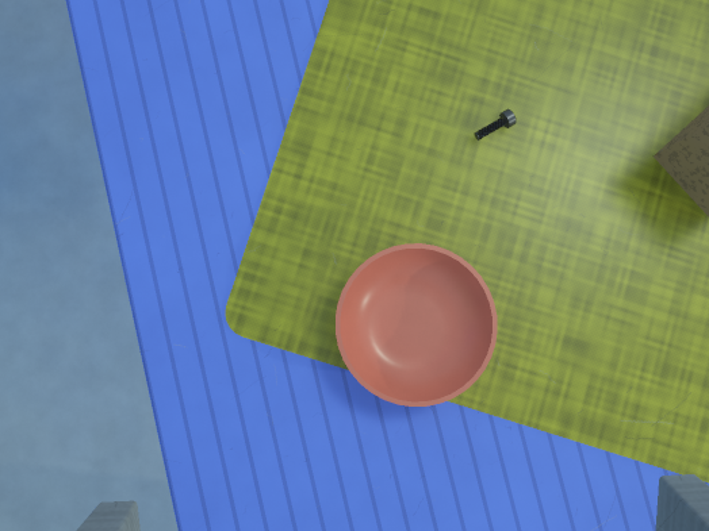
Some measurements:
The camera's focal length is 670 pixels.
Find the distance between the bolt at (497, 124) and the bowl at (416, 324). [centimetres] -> 14.2
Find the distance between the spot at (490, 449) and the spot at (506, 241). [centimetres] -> 13.5
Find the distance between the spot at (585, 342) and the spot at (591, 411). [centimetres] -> 4.5
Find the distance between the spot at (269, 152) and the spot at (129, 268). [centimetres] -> 11.7
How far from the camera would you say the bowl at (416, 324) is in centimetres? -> 42.4
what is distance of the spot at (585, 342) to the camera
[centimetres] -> 43.2
